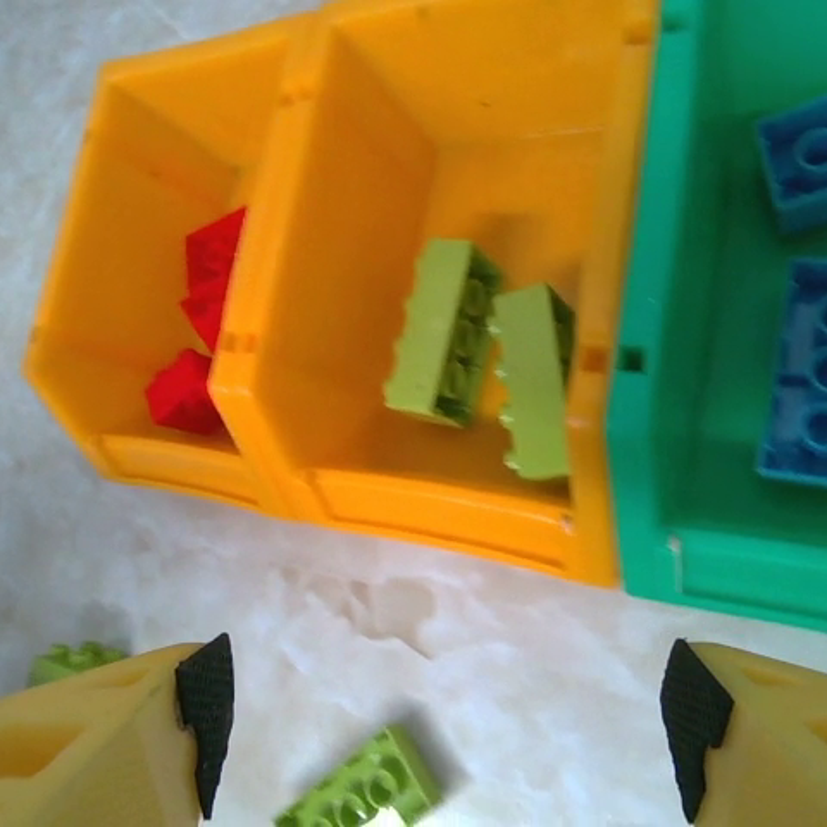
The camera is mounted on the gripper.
### Sweeping the red lego at (178, 397) farther from the lime green brick at (443, 348): fingers go on which side of the red lego at (178, 397), left or right, in the camera view?
right

### To drag a cursor across this photo from the red lego at (178, 397) to the lime green brick at (443, 348), which way would you move the mouse, right or left?
right

